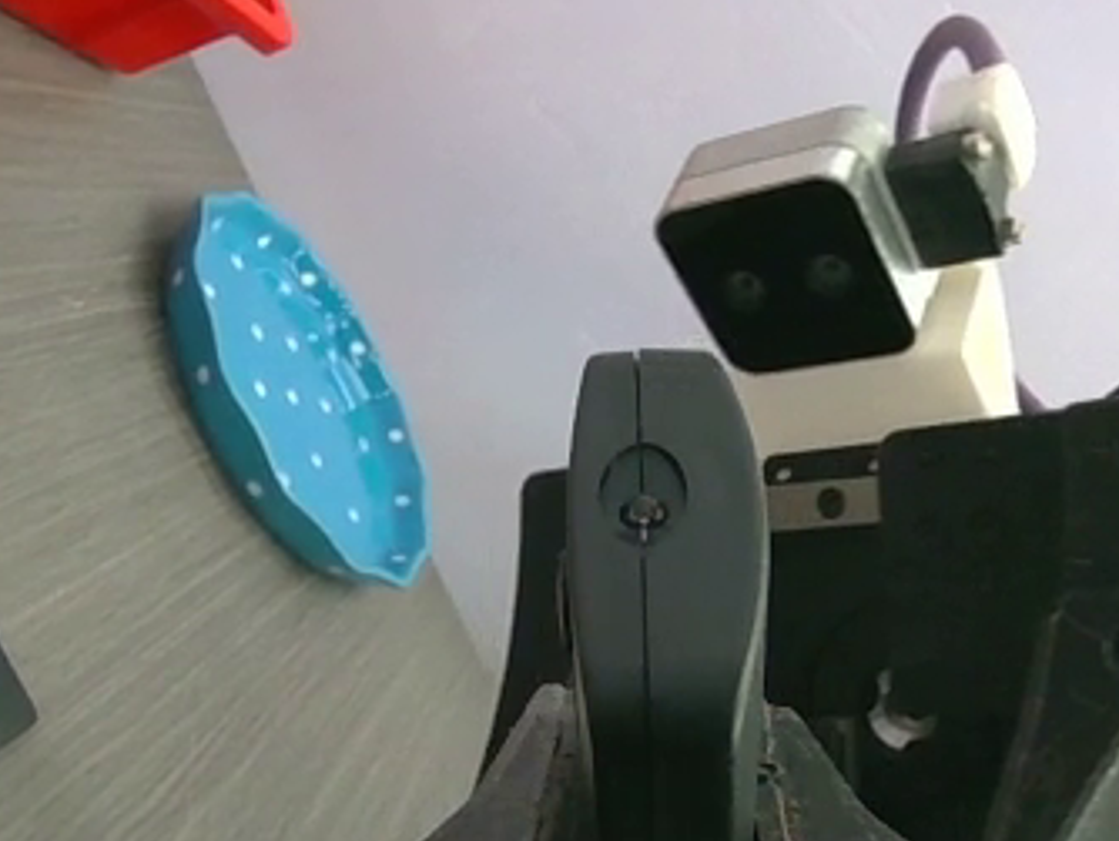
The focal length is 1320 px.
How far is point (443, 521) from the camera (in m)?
0.79
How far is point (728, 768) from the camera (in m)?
0.09
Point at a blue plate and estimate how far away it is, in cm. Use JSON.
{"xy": [293, 400], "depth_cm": 62.3}
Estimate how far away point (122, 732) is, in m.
0.41
